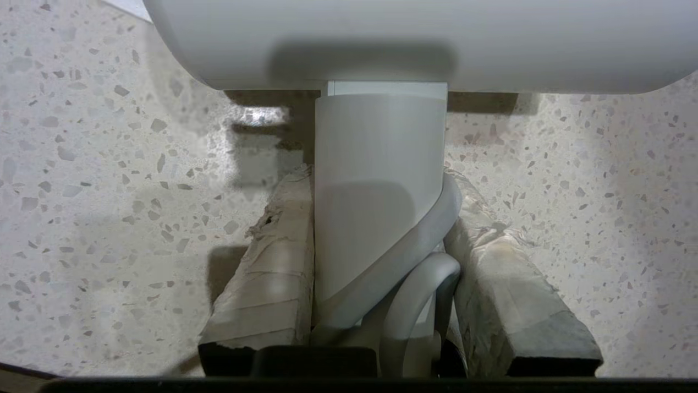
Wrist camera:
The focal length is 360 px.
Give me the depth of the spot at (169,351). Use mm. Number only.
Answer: 136
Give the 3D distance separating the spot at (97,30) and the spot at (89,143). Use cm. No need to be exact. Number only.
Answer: 4
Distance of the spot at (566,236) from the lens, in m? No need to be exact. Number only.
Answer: 0.16
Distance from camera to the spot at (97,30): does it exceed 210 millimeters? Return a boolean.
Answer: false
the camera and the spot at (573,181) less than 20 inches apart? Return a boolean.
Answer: true
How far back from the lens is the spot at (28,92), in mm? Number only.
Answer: 119
